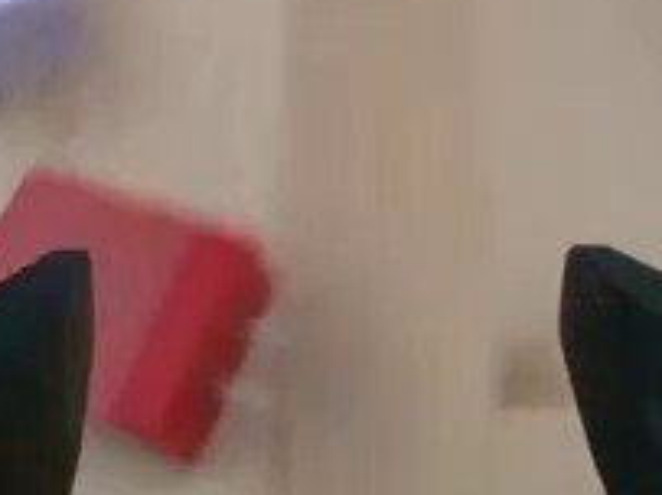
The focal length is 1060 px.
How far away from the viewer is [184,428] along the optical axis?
0.214 m

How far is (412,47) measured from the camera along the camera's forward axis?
255mm

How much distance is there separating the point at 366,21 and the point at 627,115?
0.066 meters

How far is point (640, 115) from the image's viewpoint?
9.36 inches

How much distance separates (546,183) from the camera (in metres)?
0.236

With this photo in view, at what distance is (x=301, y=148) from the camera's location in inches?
9.84

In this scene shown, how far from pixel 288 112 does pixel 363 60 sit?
22mm

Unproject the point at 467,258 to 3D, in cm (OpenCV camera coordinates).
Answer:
(2.9, 0.2, 23.2)

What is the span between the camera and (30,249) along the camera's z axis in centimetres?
22.2

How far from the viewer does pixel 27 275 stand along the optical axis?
9.8cm

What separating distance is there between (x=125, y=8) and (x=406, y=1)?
75mm

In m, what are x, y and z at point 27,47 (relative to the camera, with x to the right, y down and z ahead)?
(-0.078, -0.051, 0.263)

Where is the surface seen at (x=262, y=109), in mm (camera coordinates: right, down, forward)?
(-17, -34, 256)

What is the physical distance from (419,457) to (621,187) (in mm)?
72

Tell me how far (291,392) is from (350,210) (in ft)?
0.141

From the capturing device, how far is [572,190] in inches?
9.21

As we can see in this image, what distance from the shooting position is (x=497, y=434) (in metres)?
0.217
